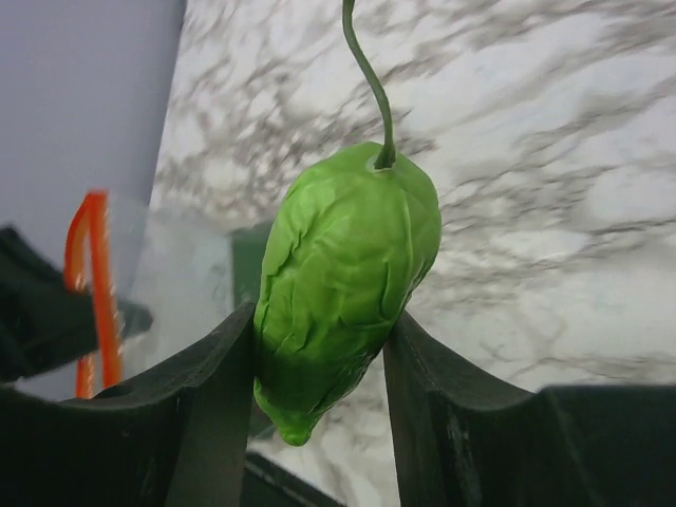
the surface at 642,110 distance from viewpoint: 31.1 centimeters
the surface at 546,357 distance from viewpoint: 33.1 centimeters
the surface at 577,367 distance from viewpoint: 31.7 centimeters
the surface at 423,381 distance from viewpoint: 7.8 centimeters
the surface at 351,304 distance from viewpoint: 10.8 centimeters
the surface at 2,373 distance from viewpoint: 27.4 centimeters
